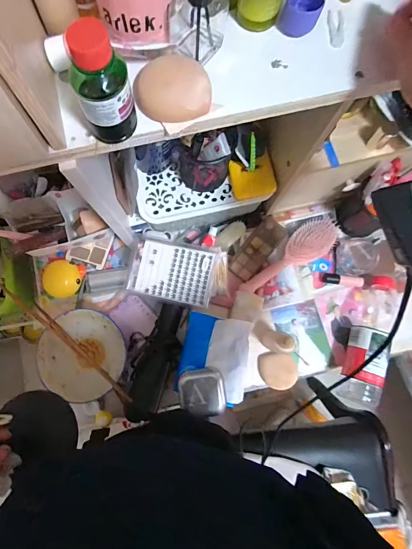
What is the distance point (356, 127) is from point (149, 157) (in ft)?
1.026

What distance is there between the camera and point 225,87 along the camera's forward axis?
0.320 m

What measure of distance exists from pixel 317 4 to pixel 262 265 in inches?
15.09

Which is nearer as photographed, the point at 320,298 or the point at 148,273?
the point at 148,273

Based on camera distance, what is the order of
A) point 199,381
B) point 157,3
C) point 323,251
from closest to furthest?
point 157,3, point 199,381, point 323,251

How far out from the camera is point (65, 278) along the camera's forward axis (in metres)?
0.582

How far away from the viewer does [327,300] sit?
2.054 feet

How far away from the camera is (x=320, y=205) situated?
0.650 metres

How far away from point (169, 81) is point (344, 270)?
0.474 metres

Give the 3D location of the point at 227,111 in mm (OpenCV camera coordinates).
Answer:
(19, -157, 315)

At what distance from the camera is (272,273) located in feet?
1.974

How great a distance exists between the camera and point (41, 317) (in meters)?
0.515

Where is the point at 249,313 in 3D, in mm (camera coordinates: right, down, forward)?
(73, 67, 579)

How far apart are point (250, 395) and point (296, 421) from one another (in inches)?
6.63

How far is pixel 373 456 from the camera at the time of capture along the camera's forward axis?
0.813 m

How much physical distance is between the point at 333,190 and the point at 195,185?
0.822 ft

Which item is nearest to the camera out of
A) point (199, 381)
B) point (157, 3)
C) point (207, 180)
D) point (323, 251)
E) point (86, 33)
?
point (86, 33)

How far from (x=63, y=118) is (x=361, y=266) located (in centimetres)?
54.9

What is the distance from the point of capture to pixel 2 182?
20.69 inches

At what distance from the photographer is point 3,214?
51.5 cm

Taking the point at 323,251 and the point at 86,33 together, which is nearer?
the point at 86,33

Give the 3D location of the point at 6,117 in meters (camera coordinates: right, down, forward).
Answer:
(-0.153, -0.120, 0.232)
